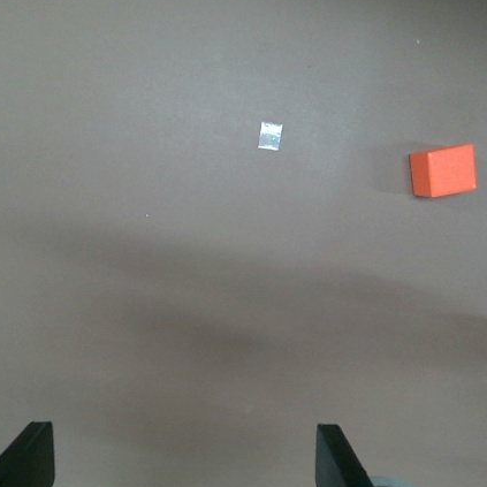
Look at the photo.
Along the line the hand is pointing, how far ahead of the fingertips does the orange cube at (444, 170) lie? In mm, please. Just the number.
327
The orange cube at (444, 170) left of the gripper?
Nope.
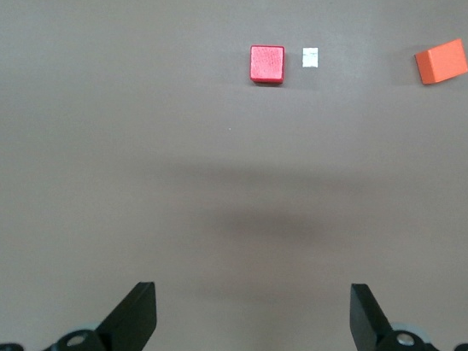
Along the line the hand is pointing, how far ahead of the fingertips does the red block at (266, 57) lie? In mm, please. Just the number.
341
